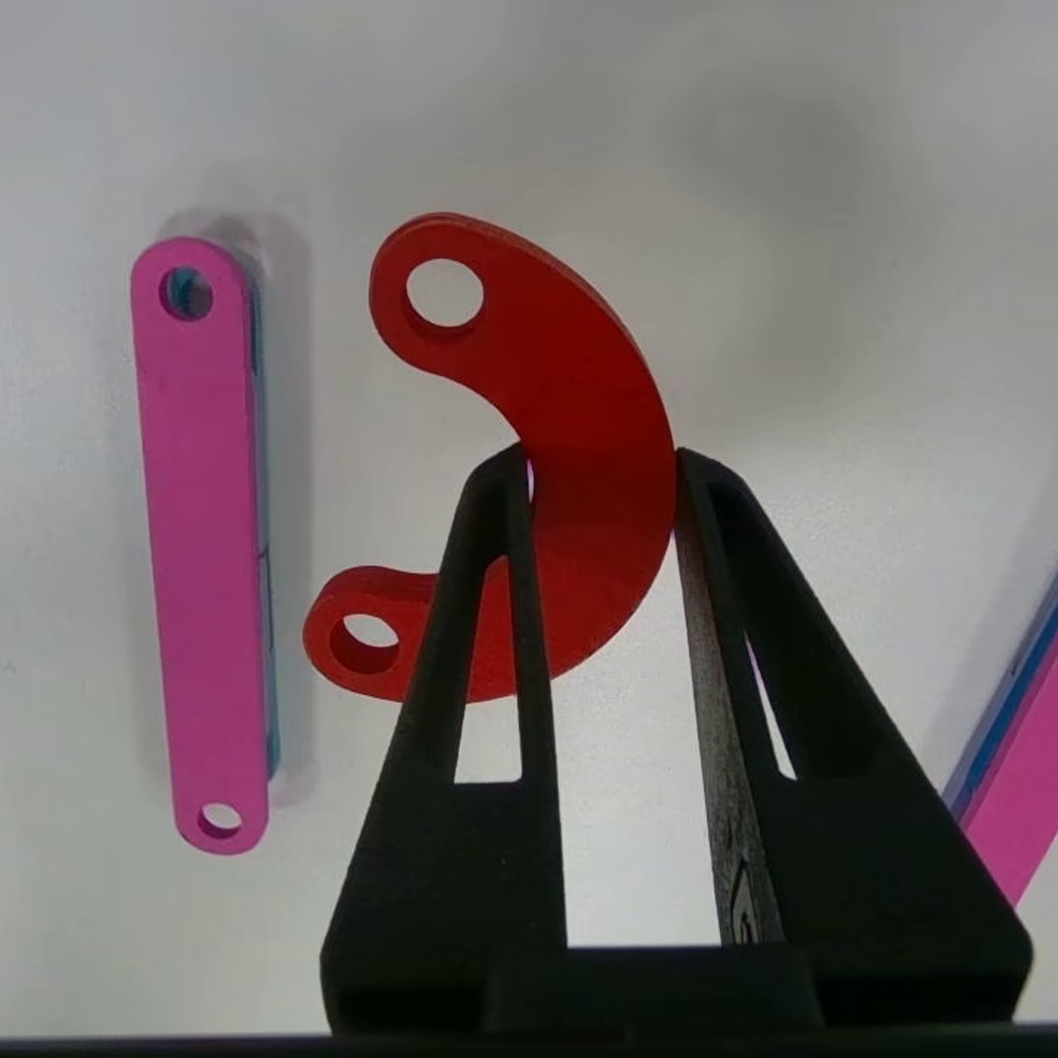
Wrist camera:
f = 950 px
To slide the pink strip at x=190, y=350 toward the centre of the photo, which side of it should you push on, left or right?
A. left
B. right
A.

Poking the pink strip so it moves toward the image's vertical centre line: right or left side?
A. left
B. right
A.

